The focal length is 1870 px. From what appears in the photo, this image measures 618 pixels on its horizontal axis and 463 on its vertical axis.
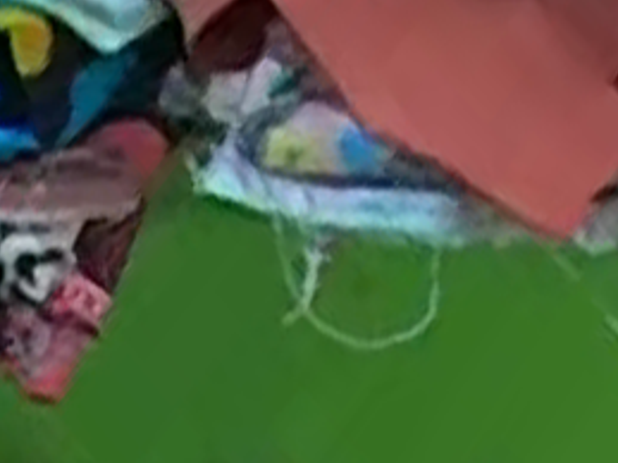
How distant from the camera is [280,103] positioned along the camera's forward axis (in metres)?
0.430

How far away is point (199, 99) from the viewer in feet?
1.455

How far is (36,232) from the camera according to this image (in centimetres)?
46.8

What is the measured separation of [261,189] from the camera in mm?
434

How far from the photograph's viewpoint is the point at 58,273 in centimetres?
46.9

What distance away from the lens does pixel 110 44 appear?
429 mm

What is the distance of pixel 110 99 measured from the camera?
445 mm

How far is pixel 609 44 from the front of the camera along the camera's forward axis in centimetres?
33.7

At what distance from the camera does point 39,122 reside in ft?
1.409
